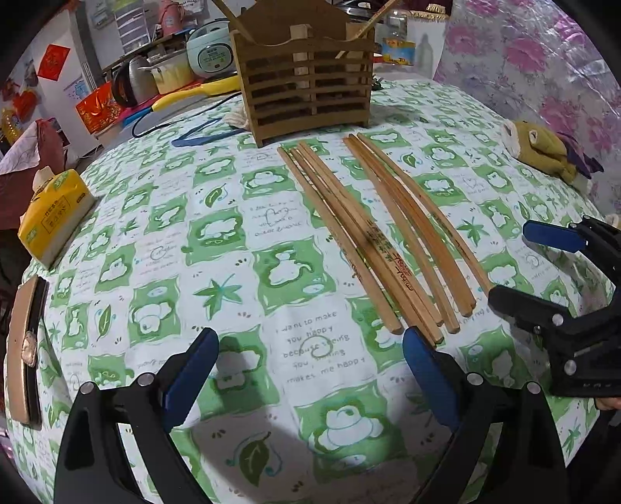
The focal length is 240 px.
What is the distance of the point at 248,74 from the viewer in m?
0.168

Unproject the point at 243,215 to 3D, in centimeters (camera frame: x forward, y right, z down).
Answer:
(17.0, -5.1, -3.6)

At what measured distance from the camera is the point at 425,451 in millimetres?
78

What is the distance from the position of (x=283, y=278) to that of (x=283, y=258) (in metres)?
0.015

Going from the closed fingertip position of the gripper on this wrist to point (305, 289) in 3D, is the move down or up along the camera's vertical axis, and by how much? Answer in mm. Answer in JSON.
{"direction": "up", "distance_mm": 20}

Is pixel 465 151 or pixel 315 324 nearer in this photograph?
pixel 315 324

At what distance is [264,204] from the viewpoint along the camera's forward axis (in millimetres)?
176

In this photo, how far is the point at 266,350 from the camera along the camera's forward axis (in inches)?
4.53

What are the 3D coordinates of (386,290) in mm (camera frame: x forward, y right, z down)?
(131, 43, 15)

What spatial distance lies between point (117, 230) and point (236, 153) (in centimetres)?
14.9

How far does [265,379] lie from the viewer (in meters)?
0.106

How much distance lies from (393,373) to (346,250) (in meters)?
0.078

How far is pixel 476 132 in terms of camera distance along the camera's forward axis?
25.9 cm

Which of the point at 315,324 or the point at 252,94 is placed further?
the point at 252,94

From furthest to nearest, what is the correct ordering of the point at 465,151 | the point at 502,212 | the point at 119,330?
the point at 465,151 > the point at 502,212 > the point at 119,330

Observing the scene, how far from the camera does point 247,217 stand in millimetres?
169

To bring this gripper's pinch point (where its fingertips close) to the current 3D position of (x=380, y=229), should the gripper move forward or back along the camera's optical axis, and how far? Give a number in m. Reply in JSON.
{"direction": "forward", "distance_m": 0.028}

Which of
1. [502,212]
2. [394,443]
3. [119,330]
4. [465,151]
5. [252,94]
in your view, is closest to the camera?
[394,443]

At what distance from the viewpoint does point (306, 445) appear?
8.6cm

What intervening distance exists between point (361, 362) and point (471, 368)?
64 mm

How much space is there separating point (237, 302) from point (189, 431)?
79 mm

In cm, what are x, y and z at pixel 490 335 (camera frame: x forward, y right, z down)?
(10.9, 10.7, 4.3)

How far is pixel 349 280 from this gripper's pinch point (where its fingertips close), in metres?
0.034

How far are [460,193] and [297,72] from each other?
0.196 metres

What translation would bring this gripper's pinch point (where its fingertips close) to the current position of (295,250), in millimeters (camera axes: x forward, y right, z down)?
(20, -10, -44)

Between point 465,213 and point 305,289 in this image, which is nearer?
point 305,289

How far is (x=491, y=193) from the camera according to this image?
0.579 ft
